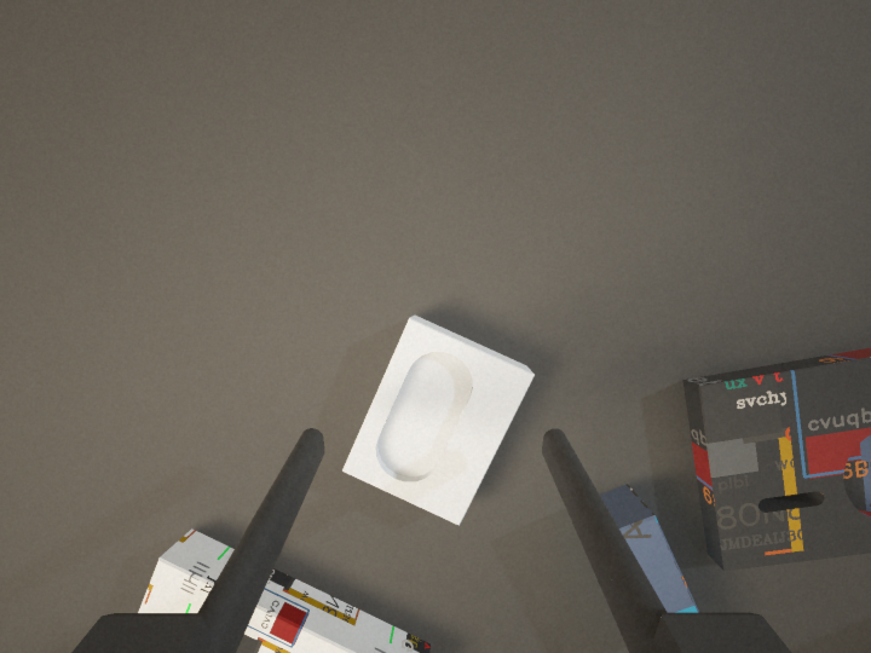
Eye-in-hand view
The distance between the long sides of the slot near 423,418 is 1.1 inches.
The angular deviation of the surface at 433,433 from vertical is 90°.
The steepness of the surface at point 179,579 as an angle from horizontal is 0°.
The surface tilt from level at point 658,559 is 0°.
